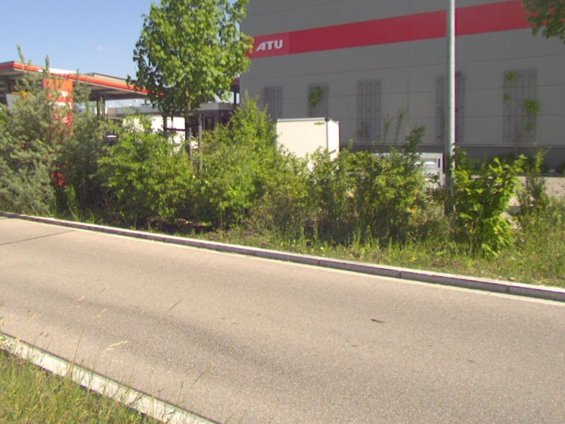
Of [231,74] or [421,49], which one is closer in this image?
[231,74]

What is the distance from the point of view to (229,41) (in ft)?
40.3

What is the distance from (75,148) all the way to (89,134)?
58 cm

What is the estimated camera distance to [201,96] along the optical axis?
11.4m

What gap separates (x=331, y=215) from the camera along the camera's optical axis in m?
11.1

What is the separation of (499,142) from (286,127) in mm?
10853

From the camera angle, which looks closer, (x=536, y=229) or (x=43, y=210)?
(x=536, y=229)

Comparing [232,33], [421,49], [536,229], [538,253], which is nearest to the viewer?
[538,253]

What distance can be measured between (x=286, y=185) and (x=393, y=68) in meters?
16.9

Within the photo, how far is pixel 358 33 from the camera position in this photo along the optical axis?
24.9 metres

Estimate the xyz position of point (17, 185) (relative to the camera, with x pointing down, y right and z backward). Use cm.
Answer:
(-49, -548, -1146)

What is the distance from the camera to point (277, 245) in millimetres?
8338

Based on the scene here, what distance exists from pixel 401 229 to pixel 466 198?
44.1 inches

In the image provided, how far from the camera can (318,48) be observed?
25983mm

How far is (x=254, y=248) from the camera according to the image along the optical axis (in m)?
7.86

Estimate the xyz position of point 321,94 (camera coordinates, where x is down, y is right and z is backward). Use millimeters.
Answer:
(-5056, 1686, -26124)

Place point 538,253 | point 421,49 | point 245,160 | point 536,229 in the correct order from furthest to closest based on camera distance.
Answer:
1. point 421,49
2. point 245,160
3. point 536,229
4. point 538,253

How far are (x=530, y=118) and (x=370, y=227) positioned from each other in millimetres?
14616

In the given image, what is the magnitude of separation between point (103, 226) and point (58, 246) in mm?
2050

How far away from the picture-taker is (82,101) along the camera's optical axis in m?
13.3

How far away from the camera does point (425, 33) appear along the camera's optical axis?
23.4m

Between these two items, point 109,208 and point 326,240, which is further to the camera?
point 109,208

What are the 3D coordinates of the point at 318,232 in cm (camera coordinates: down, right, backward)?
(29, 51, -883)
